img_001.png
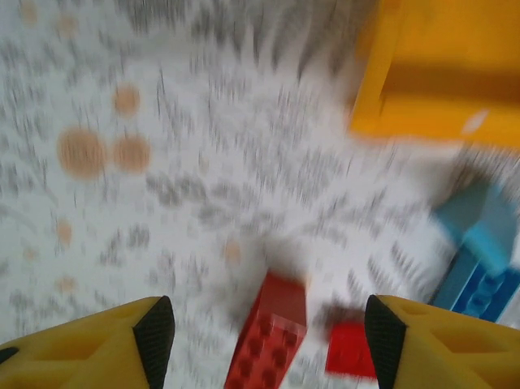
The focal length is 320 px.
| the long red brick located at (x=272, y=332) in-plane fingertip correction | right: 4 millimetres and down: 82 millimetres |
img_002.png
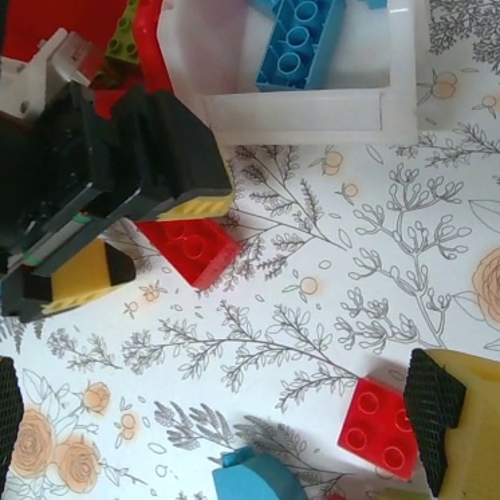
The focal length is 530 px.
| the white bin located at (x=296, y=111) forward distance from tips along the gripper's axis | 179 millimetres |
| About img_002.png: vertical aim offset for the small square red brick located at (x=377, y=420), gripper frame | down: 120 millimetres |
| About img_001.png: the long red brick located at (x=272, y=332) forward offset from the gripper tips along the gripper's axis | 62 millimetres |
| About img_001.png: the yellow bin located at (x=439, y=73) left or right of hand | right |
